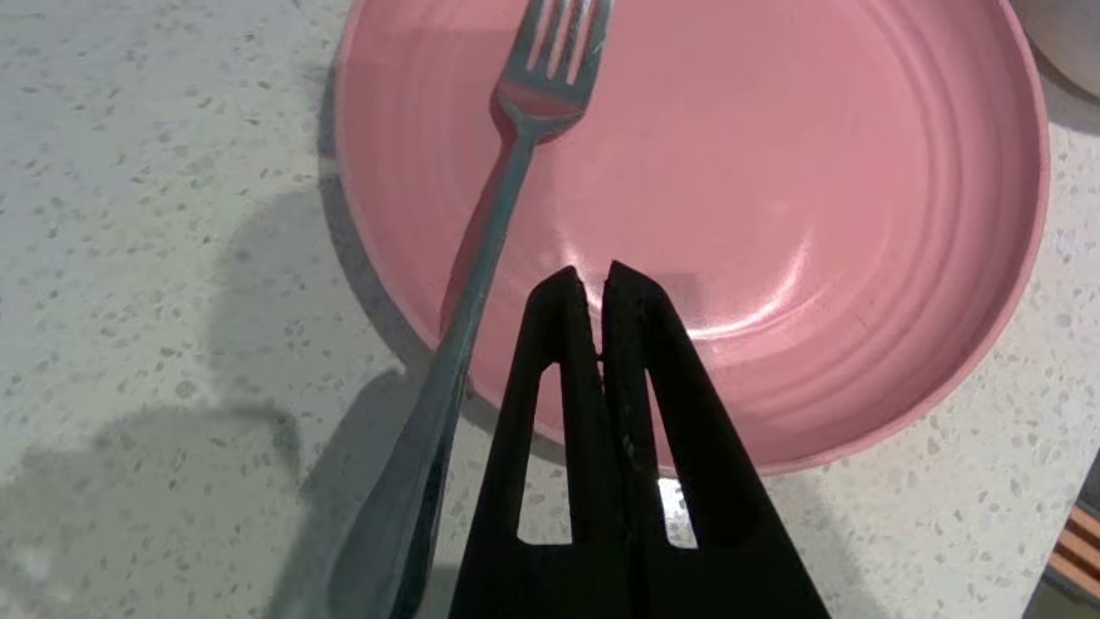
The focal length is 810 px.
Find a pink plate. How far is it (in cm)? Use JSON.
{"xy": [791, 123], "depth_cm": 22.8}
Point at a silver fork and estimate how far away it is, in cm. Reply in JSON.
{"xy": [495, 235], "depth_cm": 20.0}
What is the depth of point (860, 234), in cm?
22.3
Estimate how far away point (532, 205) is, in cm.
21.5
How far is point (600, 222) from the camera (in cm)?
21.8
